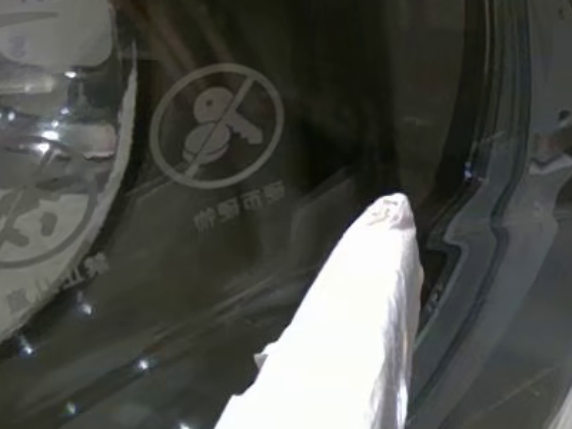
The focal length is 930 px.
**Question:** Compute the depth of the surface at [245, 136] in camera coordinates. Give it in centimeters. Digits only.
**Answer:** 54.2

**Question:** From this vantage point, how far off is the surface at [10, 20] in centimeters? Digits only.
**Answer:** 48.0

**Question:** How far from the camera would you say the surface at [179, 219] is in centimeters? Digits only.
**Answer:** 57.6

